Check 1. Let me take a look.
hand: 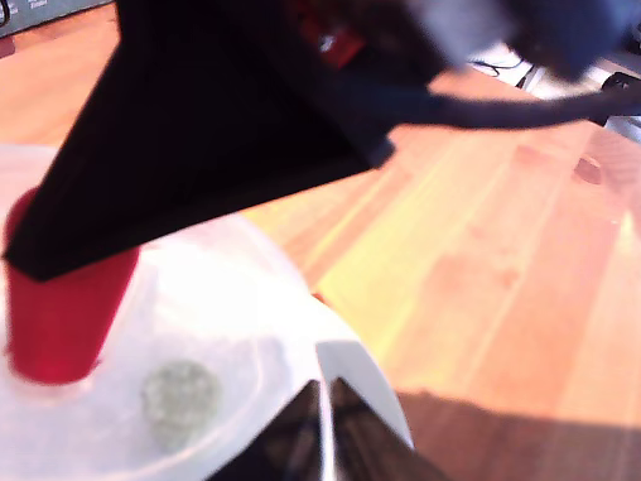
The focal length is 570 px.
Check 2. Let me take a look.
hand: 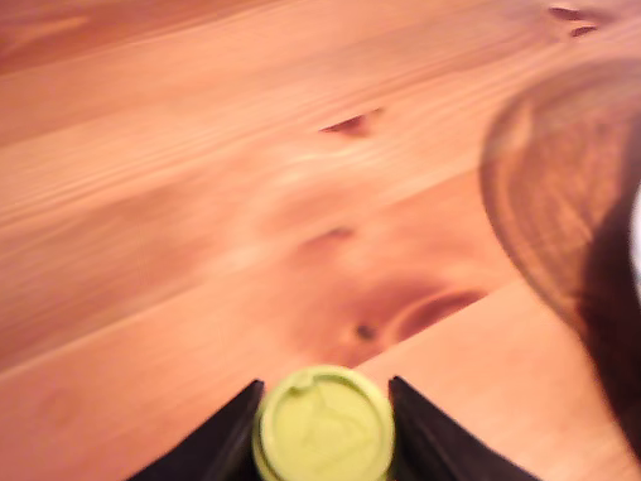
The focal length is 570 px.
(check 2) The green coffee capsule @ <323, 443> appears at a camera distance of four inches.
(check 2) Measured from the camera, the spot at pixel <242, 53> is ten inches away.
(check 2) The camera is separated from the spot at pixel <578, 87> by ten inches.
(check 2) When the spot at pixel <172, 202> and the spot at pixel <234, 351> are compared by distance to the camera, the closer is the spot at pixel <234, 351>.
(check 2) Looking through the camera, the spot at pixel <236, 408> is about four inches away.
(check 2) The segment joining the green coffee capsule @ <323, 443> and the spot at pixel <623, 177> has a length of seven inches.
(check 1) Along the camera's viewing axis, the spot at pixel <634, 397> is twelve inches out.
